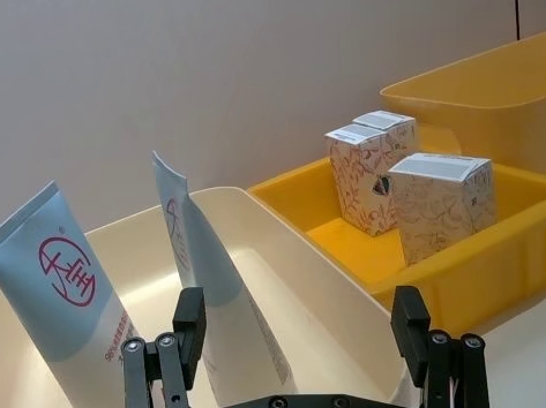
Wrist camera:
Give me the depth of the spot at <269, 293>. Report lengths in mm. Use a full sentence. The spot at <269, 293> sits 408 millimetres from the camera.
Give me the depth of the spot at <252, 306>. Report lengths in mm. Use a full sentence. The spot at <252, 306> sits 229 millimetres from the camera.
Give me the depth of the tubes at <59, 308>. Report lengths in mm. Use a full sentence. The tubes at <59, 308> sits 208 millimetres from the camera.
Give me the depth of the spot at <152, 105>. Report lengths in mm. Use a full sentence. The spot at <152, 105> sits 442 millimetres from the camera.
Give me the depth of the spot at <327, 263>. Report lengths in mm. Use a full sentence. The spot at <327, 263> sits 288 millimetres from the camera.
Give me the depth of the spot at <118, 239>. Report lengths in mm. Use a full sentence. The spot at <118, 239> sits 458 millimetres from the camera.
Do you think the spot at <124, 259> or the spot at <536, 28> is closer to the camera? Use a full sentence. Between the spot at <536, 28> and the spot at <124, 259>, the nearer to the camera turns out to be the spot at <124, 259>.
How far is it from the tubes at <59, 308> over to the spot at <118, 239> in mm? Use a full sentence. The distance of the tubes at <59, 308> from the spot at <118, 239> is about 257 millimetres.
